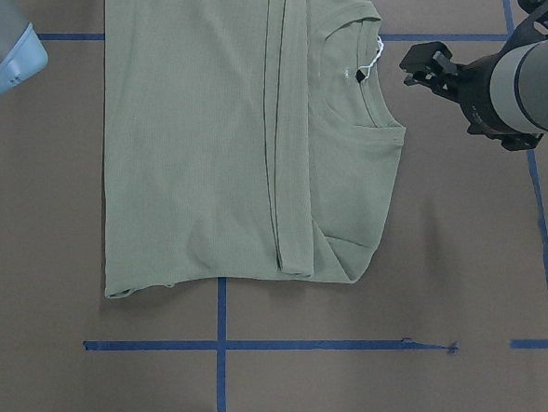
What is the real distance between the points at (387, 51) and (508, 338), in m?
0.388
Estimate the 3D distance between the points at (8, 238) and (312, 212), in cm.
37.4
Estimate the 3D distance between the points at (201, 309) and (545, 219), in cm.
44.2
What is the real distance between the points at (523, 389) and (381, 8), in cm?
50.8
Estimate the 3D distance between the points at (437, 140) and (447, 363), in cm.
27.4
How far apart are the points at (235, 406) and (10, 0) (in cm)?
50.4
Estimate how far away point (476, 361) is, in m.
0.755
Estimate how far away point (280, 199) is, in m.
0.807
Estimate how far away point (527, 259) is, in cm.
79.4
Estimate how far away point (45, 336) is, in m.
0.760
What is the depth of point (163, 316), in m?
0.766
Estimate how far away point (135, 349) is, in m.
0.758
